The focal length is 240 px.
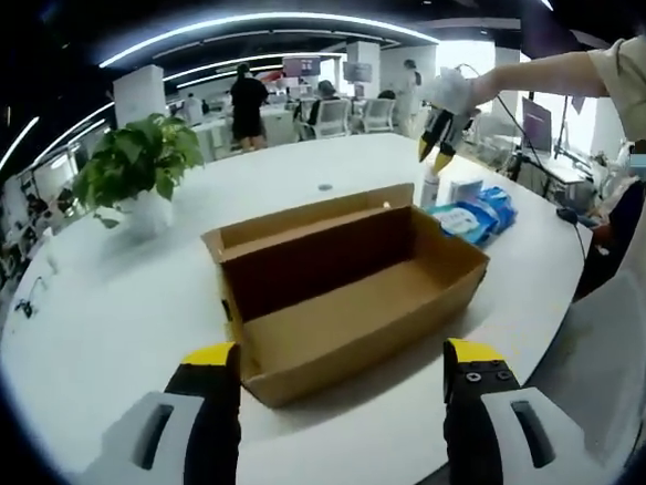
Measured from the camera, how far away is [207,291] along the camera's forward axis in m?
0.34

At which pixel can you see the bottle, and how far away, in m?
(429, 185), 0.427 m

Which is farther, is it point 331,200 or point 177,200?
point 177,200

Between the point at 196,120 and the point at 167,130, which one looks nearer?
the point at 167,130

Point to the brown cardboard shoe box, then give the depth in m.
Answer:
[352,299], 0.312 m

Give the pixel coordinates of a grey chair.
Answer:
(600, 353)

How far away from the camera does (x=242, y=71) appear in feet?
6.73

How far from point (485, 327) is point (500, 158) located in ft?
8.41

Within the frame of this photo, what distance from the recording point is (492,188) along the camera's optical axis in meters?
0.45

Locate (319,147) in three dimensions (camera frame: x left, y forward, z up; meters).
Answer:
(0.022, 0.962, 0.411)

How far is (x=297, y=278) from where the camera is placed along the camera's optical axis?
313mm

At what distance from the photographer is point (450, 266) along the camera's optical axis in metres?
0.29

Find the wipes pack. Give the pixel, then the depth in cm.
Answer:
(476, 215), 40.2 cm

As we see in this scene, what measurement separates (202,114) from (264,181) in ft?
17.68

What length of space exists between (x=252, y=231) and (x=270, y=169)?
0.42 m

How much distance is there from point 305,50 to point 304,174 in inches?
264.46

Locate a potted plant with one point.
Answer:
[141,168]

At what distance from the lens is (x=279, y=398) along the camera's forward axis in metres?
0.19

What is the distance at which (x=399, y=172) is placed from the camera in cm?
69.4

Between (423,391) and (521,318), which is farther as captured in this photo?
(521,318)

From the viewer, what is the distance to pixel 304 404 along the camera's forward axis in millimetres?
202

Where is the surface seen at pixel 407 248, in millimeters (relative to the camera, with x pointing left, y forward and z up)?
(-140, 370, -10)
